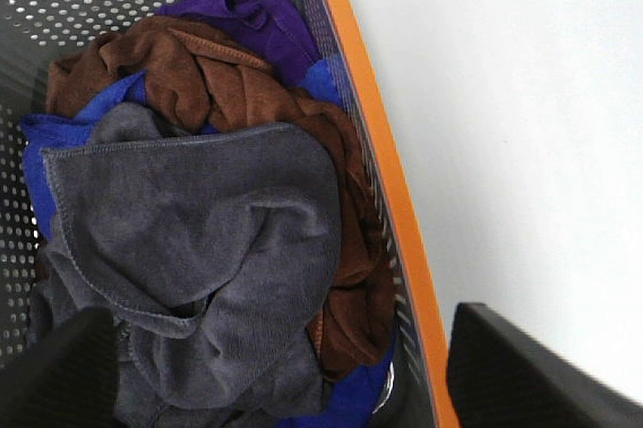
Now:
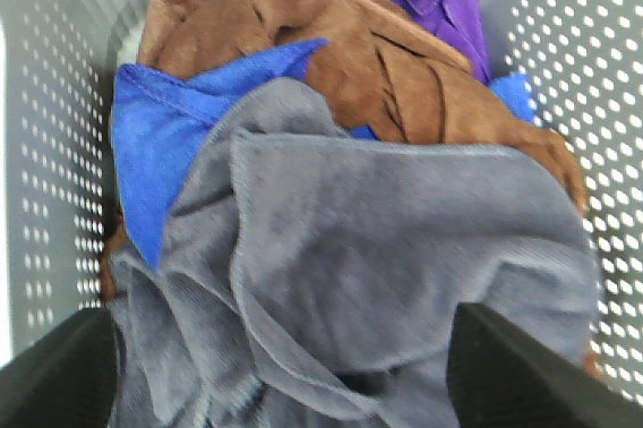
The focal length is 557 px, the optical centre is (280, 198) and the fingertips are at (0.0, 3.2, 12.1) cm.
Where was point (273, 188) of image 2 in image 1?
[85, 183]
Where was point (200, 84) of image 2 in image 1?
[78, 118]
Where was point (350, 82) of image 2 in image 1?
[179, 95]
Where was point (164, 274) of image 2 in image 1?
[50, 255]
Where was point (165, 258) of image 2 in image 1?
[49, 244]
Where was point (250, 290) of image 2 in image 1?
[100, 257]
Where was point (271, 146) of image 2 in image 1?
[77, 155]
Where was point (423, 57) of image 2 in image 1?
[236, 64]
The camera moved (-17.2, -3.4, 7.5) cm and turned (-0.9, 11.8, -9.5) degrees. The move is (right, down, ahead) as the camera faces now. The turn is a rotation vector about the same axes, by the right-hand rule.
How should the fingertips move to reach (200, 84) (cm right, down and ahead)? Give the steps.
Match in image 1: (78, 118)
Lens distortion: small
With the camera's turn undone = (78, 118) rotated by (0.9, -11.8, 9.5) degrees = (-45, 55)
Parallax in x = -45 - 200 = -245 px
Pixels from centre = -45 - 280 = -325 px
Depth = (focal length * move right - pixels from centre * move ahead) / parallax = (557 * (-17.2) - (-325) * 7.5) / (-245) = (-9580.4 - (-2437.5)) / (-245) = -7142.9 / (-245) = 29.2 cm
Right of the camera = (x - centre x) * depth / focal length = (200 - 280) * 29.2 / 557 = -4.2 cm
Down from the camera = (y - centre y) * depth / focal length = (84 - 198) * 29.2 / 557 = -6.0 cm
From the fingertips = (right, down, depth) - fingertips = (-4.2, -6.0, 29.2) - (0.0, 3.2, 12.1) = (-4.2, -9.2, 17.1) cm
Between the fingers? no
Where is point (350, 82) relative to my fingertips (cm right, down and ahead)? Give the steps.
Match in image 1: (179, 95)
Lens distortion: small
With the camera's turn undone = (179, 95) rotated by (0.9, -11.8, 9.5) degrees = (75, 54)
Parallax in x = 75 - 350 = -275 px
Pixels from centre = 75 - 280 = -205 px
Depth = (focal length * move right - pixels from centre * move ahead) / parallax = (557 * (-17.2) - (-205) * 7.5) / (-275) = (-9580.4 - (-1537.5)) / (-275) = -8042.9 / (-275) = 29.2 cm
Right of the camera = (x - centre x) * depth / focal length = (350 - 280) * 29.2 / 557 = 3.7 cm
Down from the camera = (y - centre y) * depth / focal length = (82 - 198) * 29.2 / 557 = -6.1 cm
From the fingertips = (right, down, depth) - fingertips = (3.7, -6.1, 29.2) - (0.0, 3.2, 12.1) = (3.7, -9.3, 17.1) cm
Between the fingers? no
